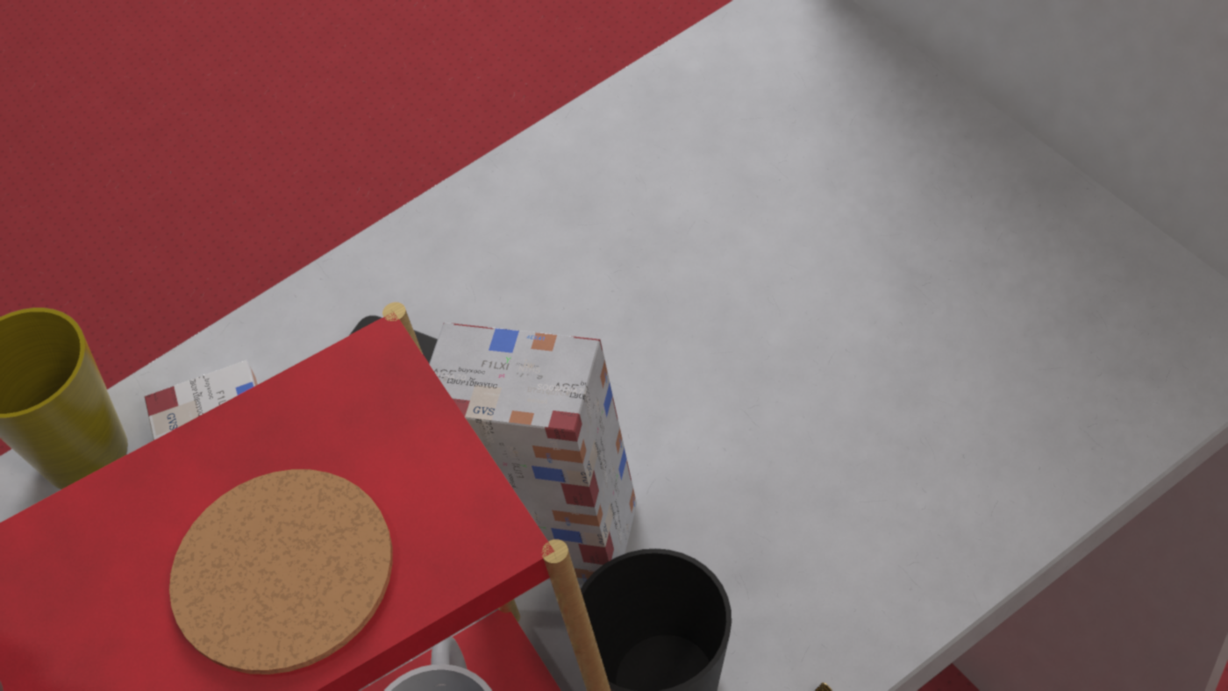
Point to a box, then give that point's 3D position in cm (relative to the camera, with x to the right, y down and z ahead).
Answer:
(546, 430), at (-3.6, 4.6, 89.4)

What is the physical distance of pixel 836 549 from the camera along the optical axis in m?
1.033

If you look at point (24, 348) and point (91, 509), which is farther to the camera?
point (24, 348)

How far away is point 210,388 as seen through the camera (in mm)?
1130

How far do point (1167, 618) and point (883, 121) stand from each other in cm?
54.9

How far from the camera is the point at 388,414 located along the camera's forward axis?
743 millimetres

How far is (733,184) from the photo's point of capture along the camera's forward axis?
1219 mm

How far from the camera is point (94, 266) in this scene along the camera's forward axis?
99.96 inches

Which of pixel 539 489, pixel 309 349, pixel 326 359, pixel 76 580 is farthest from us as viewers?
pixel 309 349

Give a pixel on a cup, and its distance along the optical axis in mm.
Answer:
(67,417), 1059 mm

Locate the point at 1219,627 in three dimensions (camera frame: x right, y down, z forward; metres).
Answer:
(0.510, 0.237, 1.394)

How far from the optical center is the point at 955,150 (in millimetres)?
1211

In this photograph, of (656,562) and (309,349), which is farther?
(309,349)

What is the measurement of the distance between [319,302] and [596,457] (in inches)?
13.46

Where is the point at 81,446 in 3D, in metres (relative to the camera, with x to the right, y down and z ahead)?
(-0.350, 0.067, 1.088)

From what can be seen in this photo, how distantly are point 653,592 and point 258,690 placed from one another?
35.1 centimetres

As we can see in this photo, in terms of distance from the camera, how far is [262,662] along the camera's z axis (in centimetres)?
67.3

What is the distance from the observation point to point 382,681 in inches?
39.32

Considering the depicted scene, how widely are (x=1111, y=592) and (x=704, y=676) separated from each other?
0.743 metres
